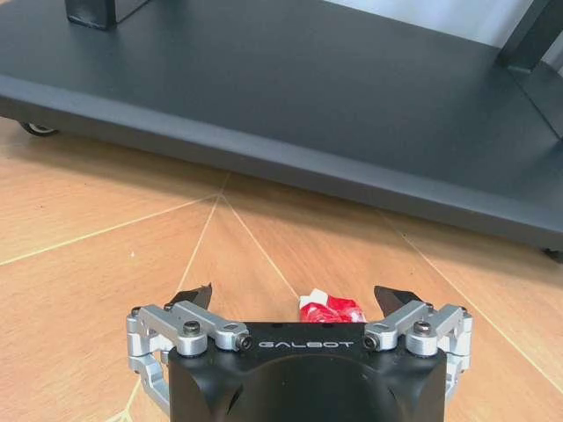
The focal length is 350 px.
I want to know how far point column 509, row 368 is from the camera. Maybe 28.1 cm.
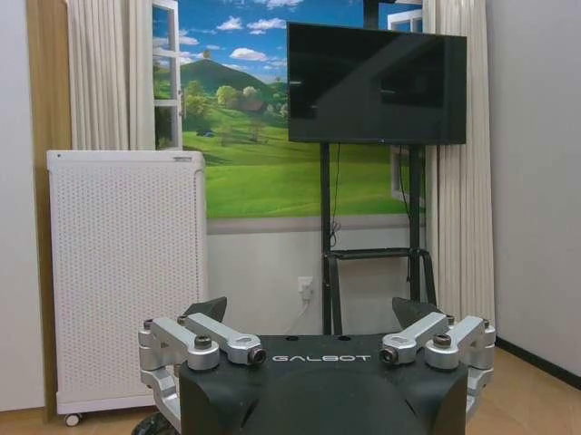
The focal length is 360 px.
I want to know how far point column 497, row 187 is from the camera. Maybe 205.1 cm.
